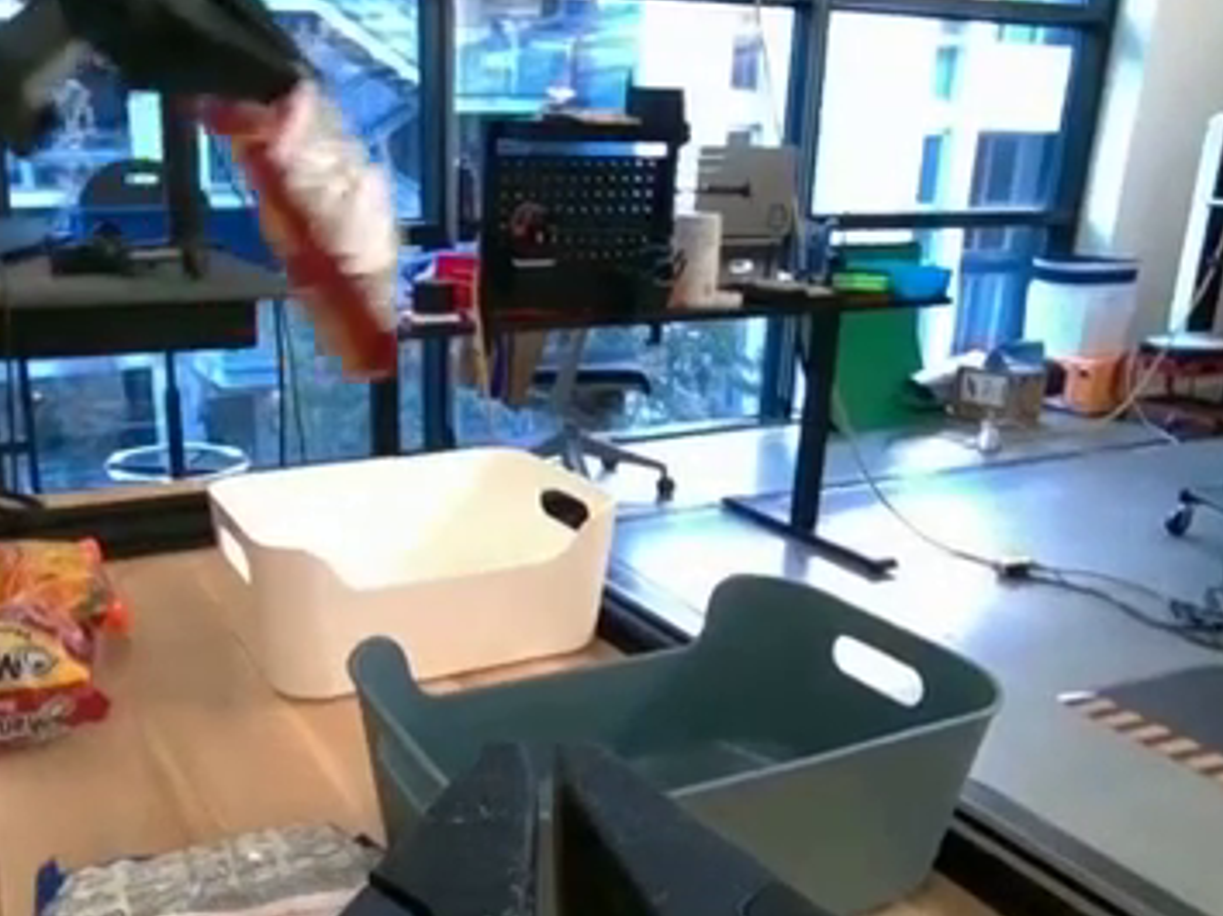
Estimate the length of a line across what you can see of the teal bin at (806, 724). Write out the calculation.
Actual size ≈ 21.0 cm
Edges: (352, 669), (965, 773)
Apparent size = √((965 - 352)² + (773 - 669)²) = 622 px
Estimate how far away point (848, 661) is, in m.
0.447
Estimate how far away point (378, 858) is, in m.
0.383
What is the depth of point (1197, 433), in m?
4.546
